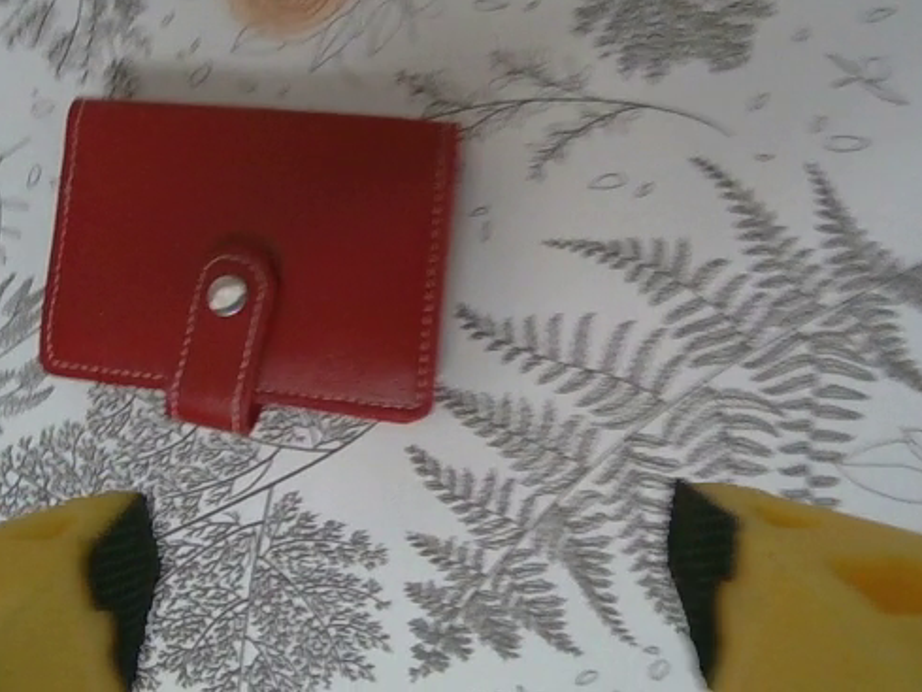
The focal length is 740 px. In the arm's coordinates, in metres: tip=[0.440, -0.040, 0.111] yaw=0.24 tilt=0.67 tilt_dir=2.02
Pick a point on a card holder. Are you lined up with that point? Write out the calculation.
Card holder: pixel (249, 259)
Where the gripper would land, going straight down: (468, 463)
Error right in the picture ≈ -0.050 m
Error up in the picture ≈ 0.050 m
Picture right, in the arm's axes = (cos(yaw), sin(yaw)) = (cos(0.24), sin(0.24)) = (0.971, 0.238)
Picture up, in the arm's axes = (-sin(yaw), cos(yaw)) = (-0.238, 0.971)
Move = error right × picture right + error up × picture up = -0.050 × (0.971, 0.238) + 0.050 × (-0.238, 0.971) = (-0.060, 0.037) m
Target = tip + move = (0.440, -0.040) + (-0.060, 0.037) = (0.380, -0.003) m
Length of the move = √((-0.060)² + 0.037²) = 0.070 m
Lined up (within 0.02 m)? 0.070 ≥ 0.02, so no
